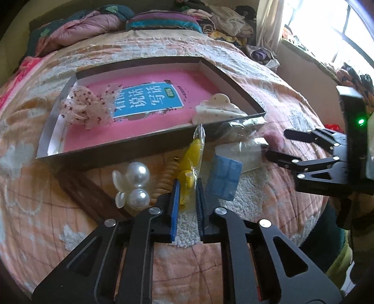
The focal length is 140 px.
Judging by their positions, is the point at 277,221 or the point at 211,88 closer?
the point at 277,221

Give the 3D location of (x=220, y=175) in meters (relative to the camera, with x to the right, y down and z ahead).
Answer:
(0.032, 0.025, 0.133)

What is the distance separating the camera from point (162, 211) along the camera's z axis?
7.6 centimetres

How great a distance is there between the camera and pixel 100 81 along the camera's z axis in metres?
0.241

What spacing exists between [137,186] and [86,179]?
0.063 metres

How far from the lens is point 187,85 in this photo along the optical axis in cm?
25.9

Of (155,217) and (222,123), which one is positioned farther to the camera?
(222,123)

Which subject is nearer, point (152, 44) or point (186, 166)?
point (186, 166)

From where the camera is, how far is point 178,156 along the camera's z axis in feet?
0.542

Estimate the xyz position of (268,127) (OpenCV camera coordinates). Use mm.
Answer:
(147, -39, 225)

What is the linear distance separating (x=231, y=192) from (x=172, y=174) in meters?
0.061

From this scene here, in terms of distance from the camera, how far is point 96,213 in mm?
109

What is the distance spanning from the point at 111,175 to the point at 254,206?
0.543ft

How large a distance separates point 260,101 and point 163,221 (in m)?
0.296

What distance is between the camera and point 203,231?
6.5 cm

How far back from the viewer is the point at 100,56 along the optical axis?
345mm

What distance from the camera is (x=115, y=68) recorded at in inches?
9.58
